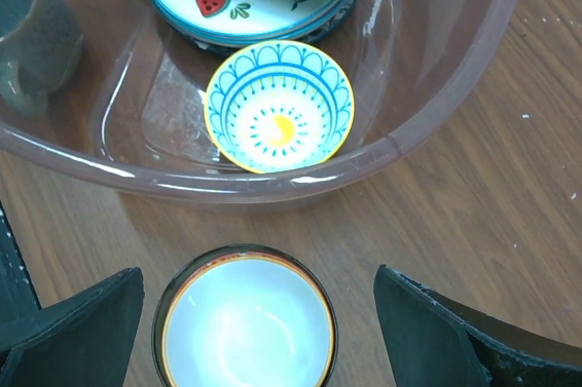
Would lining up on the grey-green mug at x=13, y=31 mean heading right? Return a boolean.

false

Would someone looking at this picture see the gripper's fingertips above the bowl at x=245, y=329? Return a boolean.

True.

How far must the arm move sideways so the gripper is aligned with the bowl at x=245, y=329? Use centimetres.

1 centimetre left to line up with the bowl at x=245, y=329.

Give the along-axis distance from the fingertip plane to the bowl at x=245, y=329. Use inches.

2 inches in the pointing direction.

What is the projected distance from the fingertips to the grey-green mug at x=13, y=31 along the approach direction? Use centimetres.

It's 24 centimetres.

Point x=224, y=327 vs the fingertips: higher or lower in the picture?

Point x=224, y=327 is lower in the picture.

